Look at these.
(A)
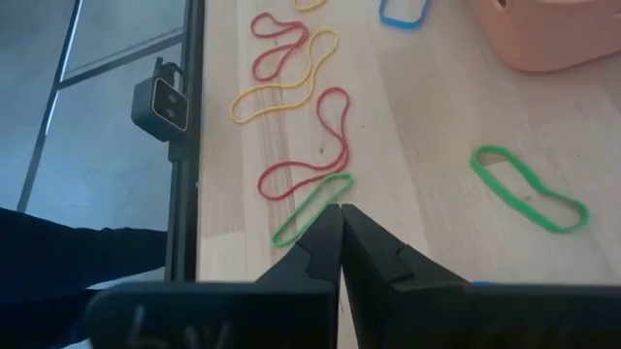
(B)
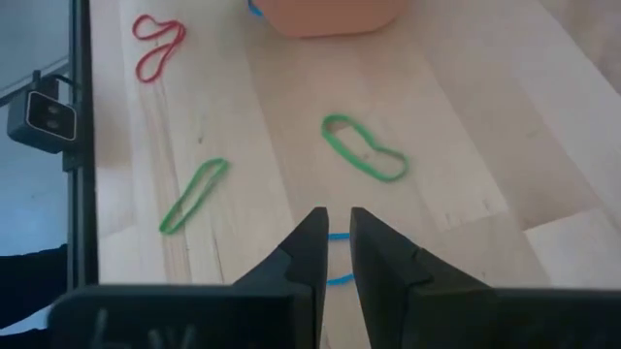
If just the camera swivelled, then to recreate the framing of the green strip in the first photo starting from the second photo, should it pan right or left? Left
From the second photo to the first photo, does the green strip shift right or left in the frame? Right
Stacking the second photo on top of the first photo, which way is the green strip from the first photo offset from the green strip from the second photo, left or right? Right
